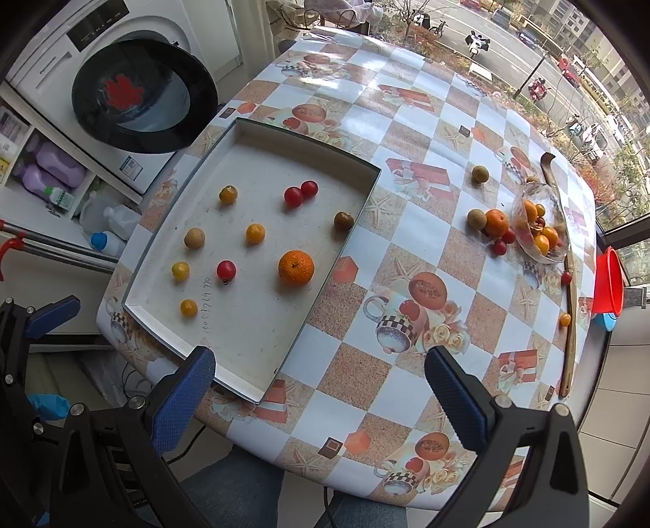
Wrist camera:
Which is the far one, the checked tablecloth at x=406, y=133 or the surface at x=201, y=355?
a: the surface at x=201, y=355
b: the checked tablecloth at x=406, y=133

b: the checked tablecloth at x=406, y=133

